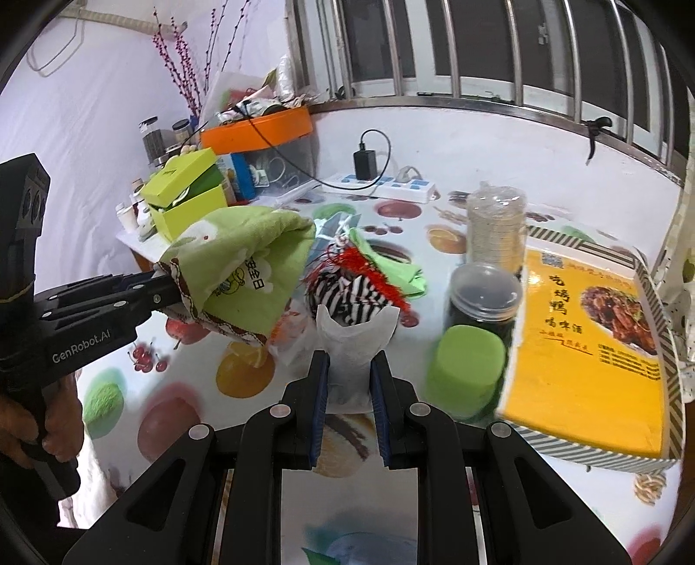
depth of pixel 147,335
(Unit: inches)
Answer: 11.2
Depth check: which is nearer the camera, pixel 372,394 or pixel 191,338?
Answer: pixel 372,394
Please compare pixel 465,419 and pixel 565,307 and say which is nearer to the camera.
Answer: pixel 465,419
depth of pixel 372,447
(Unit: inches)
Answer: 6.9
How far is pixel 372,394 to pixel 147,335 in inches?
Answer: 13.0
